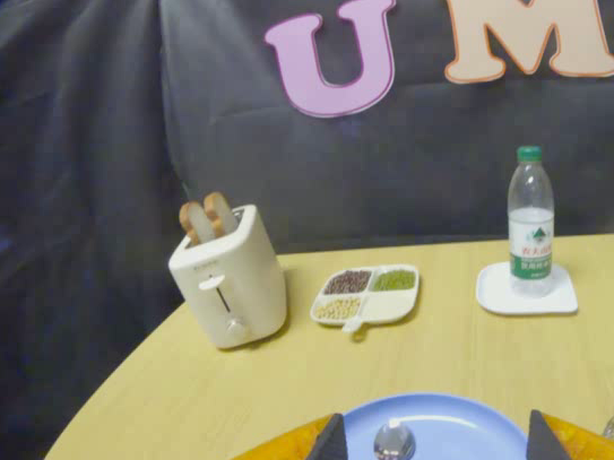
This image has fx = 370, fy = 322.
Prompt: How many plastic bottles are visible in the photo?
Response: One bottle

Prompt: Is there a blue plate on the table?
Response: Yes, there is.

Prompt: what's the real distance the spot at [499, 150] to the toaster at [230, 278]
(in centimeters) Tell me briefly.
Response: Looks like 53.5 cm.

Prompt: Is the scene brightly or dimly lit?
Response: Brightly lit

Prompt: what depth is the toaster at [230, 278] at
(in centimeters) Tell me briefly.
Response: The depth is 48.4 cm.

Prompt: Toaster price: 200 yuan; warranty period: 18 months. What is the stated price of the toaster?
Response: 200 yuan

